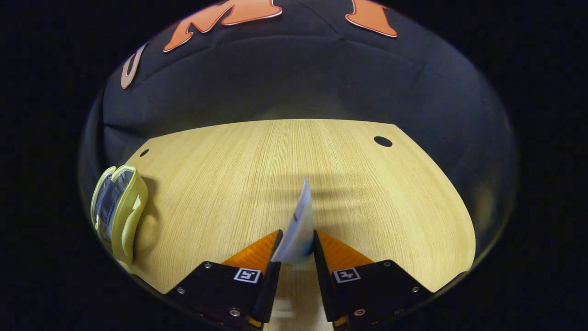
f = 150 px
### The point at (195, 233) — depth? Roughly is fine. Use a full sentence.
Seen from the camera, the point at (195, 233) lies at a depth of 7 inches.

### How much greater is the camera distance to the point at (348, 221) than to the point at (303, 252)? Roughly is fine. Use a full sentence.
The extra depth of the point at (348, 221) over the point at (303, 252) is 3 inches.

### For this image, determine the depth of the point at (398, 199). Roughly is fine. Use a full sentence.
In camera coordinates, the point at (398, 199) has a depth of 8 inches.

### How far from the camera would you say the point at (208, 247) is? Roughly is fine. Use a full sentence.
In this image, the depth of the point at (208, 247) is roughly 6 inches.

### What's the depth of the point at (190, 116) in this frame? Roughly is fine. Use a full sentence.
The point at (190, 116) sits 16 inches from the camera.

